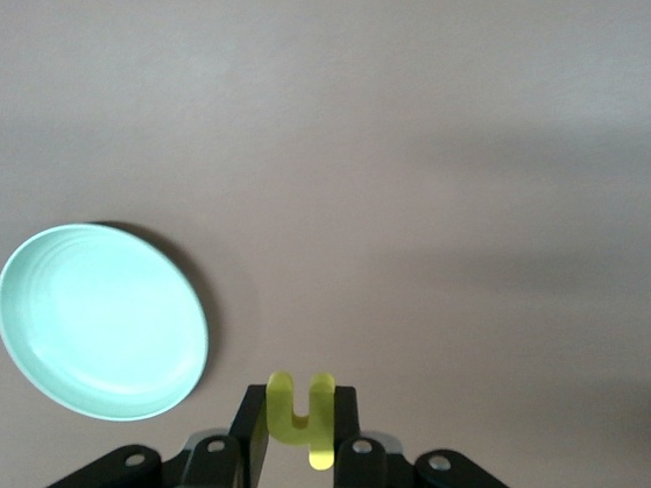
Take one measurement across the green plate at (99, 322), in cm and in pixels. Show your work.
Physical size ~ 19.9 cm
Edges: (23, 243), (181, 401)
Size in pixels = sqrt((181 - 23)**2 + (401 - 243)**2) = 223 px
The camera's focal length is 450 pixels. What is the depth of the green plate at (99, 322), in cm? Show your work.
Depth = focal length * physical size / size in pixels = 450 * 19.9 / 223 = 40.2 cm
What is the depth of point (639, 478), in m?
0.445
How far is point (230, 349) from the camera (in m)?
0.436
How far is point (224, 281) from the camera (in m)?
0.414
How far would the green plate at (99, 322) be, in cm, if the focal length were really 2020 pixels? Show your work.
Depth = focal length * physical size / size in pixels = 2020 * 19.9 / 223 = 180.3 cm
